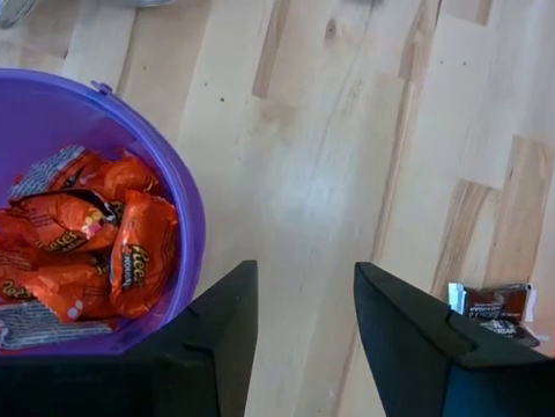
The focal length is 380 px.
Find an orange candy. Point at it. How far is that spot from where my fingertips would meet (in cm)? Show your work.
Where the fingertips would meet: pixel (308, 277), depth ≈ 11.0 cm
Orange candy: pixel (143, 254), depth ≈ 20.1 cm
Forward = object depth - fingertip depth = 20.1 - 11.0 = 9.1 cm
Right of the fingertips ≈ -8.0 cm
Down from the fingertips ≈ 0.4 cm
Total distance = sqrt(forward^2 + right^2 + down^2) = sqrt(9.1^2 + (-8.0)^2 + 0.4^2) = 12.1 cm
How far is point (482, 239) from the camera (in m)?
0.30
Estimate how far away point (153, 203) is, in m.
0.20
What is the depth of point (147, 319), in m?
0.21
